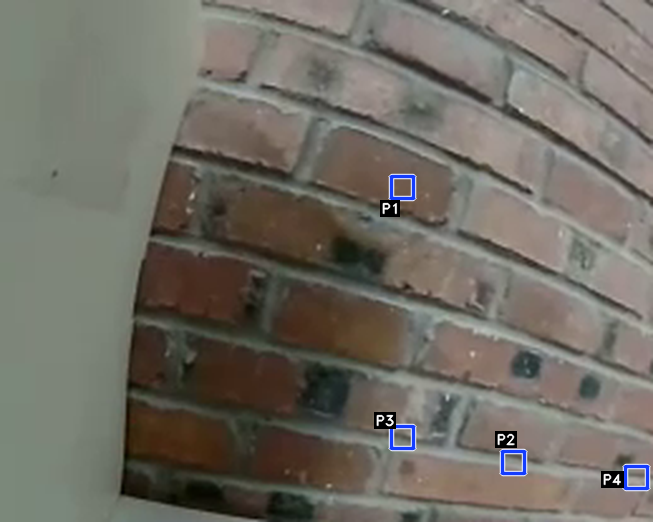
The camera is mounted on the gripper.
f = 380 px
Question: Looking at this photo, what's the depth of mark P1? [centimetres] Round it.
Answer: 30 centimetres

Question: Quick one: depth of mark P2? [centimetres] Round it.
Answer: 30 centimetres

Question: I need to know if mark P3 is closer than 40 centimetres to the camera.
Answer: yes

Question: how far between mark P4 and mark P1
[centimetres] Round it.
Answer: 44 centimetres

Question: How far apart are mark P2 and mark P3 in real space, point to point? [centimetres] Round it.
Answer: 13 centimetres

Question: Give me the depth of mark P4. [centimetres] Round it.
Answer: 32 centimetres

